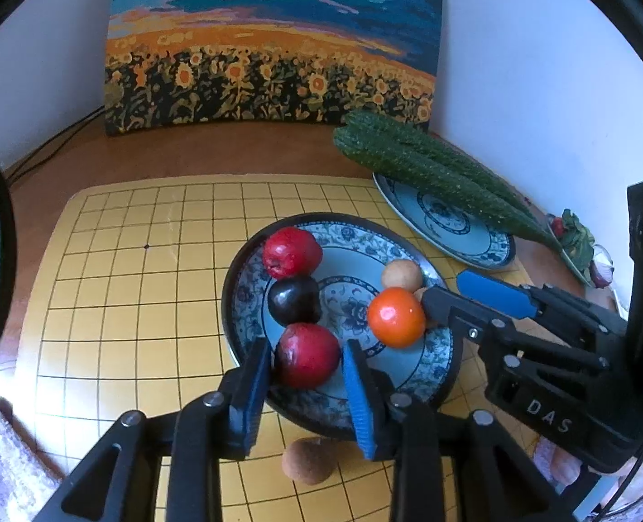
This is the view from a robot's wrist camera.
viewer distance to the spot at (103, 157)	21 centimeters
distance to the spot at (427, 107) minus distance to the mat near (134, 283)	26 centimeters
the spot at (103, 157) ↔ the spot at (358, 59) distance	35 centimeters
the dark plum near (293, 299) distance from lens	13 centimeters
